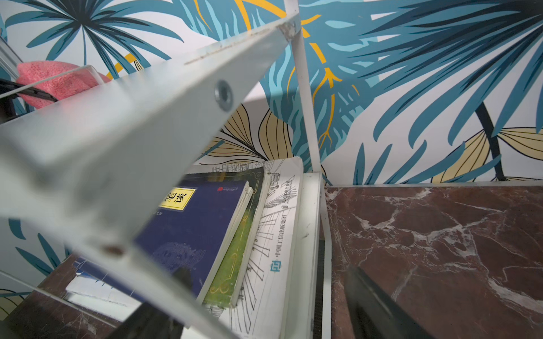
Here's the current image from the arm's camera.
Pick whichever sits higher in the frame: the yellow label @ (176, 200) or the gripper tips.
The yellow label @ (176, 200) is higher in the frame.
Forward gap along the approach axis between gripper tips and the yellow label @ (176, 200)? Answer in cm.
In the gripper's forward direction, the gap from the tips to the yellow label @ (176, 200) measures 13.8 cm.
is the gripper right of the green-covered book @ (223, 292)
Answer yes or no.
Yes
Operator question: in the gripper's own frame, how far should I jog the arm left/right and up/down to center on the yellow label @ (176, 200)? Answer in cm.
To line the gripper up with the yellow label @ (176, 200) in its own frame, it should move 11.9 cm to the left and 5.9 cm down.
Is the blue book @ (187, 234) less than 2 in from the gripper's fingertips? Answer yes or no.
No
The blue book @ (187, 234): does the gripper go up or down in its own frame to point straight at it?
To aim directly at the blue book @ (187, 234), the end effector must shift, in its own frame, down.
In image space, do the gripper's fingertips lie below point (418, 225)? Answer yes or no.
Yes.
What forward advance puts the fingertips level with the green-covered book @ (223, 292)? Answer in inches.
Depth-wise, along the approach, the green-covered book @ (223, 292) lies in front of the fingers by 1.4 in.
